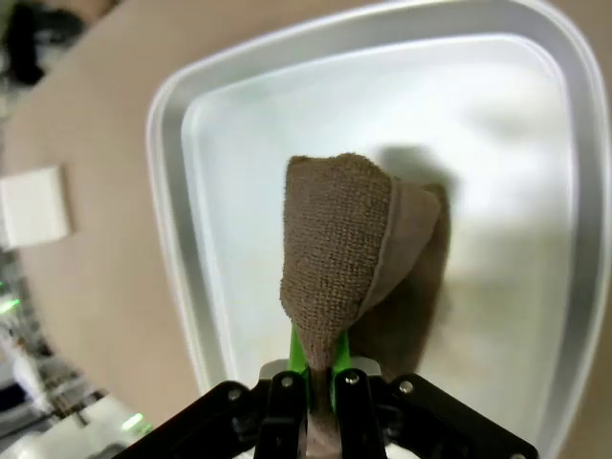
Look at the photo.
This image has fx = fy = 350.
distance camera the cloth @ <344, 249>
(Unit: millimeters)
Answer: 118 mm.
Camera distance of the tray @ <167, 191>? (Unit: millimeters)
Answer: 261 mm.
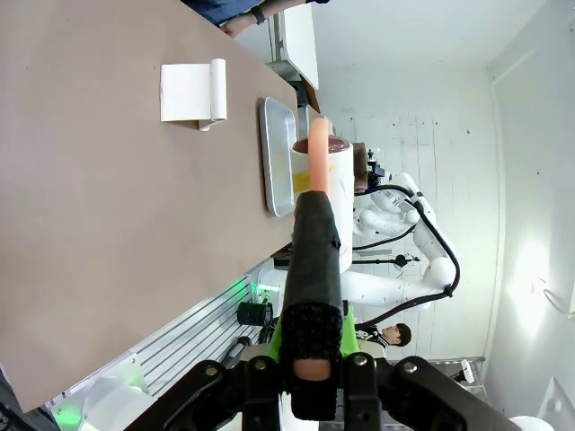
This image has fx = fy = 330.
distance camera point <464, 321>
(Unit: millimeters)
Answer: 3605 mm.
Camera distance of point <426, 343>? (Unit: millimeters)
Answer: 3800 mm.
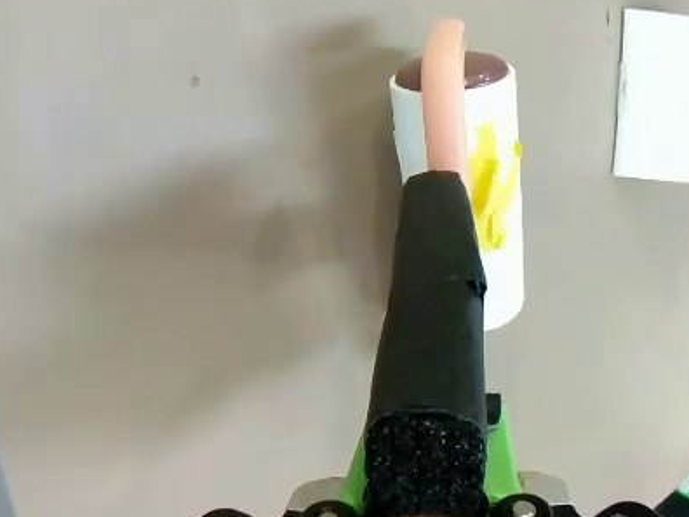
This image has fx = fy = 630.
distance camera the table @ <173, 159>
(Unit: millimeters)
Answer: 200 mm.
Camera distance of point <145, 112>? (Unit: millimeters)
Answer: 191 mm.
